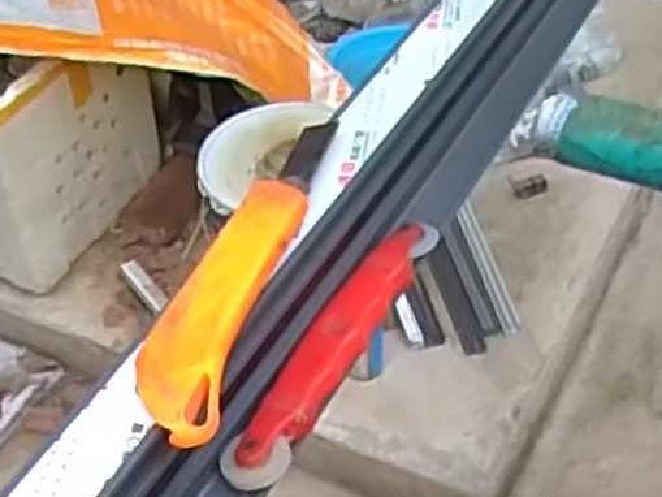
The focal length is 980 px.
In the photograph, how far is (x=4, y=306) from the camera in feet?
5.941

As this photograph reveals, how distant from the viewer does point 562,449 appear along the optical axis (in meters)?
1.666

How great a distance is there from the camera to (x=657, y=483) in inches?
63.91

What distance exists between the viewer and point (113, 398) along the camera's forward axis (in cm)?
39.5

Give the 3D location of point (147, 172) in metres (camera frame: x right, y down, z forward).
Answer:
(-0.379, -0.158, 2.001)

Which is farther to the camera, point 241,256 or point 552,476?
point 552,476

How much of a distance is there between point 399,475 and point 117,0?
96.5cm

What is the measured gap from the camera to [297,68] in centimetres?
192.6

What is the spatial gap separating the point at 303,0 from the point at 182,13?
0.750 meters

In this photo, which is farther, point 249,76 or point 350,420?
point 249,76

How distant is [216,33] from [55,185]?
430 millimetres

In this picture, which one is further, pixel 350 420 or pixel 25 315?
pixel 25 315

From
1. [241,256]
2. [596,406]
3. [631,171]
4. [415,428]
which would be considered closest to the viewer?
[241,256]

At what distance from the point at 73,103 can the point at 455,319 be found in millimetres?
776

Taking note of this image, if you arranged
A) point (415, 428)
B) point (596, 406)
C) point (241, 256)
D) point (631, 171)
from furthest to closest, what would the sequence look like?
1. point (596, 406)
2. point (415, 428)
3. point (631, 171)
4. point (241, 256)

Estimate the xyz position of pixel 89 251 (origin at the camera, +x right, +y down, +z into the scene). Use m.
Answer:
(-0.480, 0.006, 1.911)

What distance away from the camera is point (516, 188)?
194.1cm

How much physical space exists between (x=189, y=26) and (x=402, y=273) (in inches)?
55.43

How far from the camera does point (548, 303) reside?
1.770m

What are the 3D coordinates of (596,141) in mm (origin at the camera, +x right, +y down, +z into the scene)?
(174, -71, 669)

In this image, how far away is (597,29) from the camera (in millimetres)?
2395

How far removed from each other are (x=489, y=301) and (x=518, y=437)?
0.263 meters

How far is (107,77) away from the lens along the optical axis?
180.3cm
